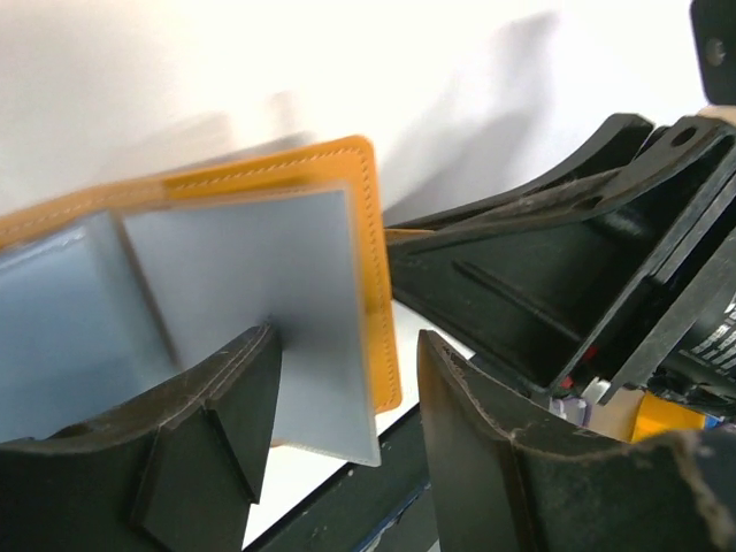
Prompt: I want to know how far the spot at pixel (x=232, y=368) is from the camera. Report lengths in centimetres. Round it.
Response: roughly 11 centimetres

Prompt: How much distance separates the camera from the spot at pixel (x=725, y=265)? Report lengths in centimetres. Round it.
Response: roughly 15 centimetres

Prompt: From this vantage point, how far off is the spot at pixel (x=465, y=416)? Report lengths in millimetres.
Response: roughly 81 millimetres

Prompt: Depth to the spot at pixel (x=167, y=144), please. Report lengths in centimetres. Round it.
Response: roughly 14 centimetres

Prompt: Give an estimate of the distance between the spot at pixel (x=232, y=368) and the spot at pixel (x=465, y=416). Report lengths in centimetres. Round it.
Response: roughly 5 centimetres

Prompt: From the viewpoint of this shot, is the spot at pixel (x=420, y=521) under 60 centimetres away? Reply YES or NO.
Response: YES

